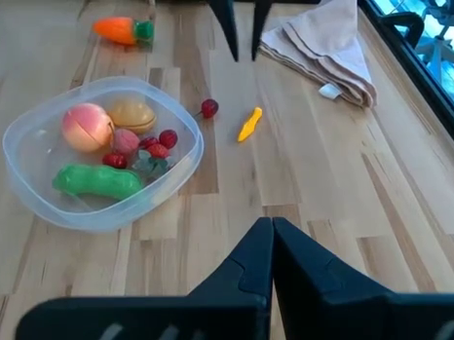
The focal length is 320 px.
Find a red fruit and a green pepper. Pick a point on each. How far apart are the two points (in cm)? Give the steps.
Red fruit: at (114, 160), depth ~ 31.8 cm
Green pepper: at (103, 180), depth ~ 29.6 cm
Difference across the image ~ 2.0 cm
Depth difference = 31.8 - 29.6 = 2.2 cm
Distance = sqrt(difference across the image**2 + depth difference**2) = sqrt(2.0**2 + 2.2**2) = 3.0 cm
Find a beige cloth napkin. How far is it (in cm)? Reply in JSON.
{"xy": [313, 44], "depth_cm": 50.8}
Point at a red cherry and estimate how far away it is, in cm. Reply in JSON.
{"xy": [209, 108], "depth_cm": 39.7}
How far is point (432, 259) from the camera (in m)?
0.309
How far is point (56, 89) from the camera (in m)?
0.416
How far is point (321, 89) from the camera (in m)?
0.451
